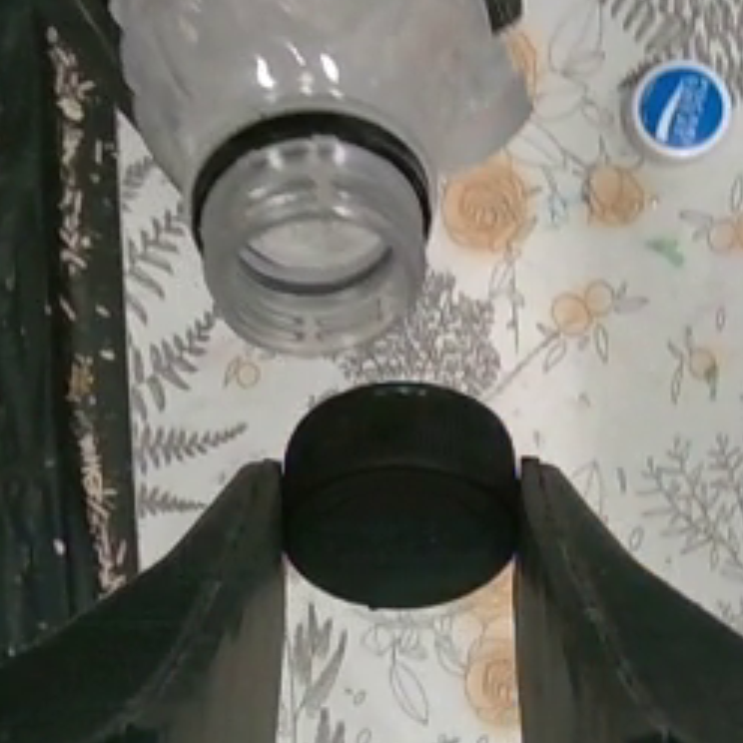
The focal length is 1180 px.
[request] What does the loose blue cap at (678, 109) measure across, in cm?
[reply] around 3 cm
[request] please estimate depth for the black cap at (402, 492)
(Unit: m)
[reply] around 0.14 m
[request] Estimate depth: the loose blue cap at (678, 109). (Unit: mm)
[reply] around 344 mm
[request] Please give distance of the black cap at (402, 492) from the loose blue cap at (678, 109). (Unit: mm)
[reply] around 238 mm
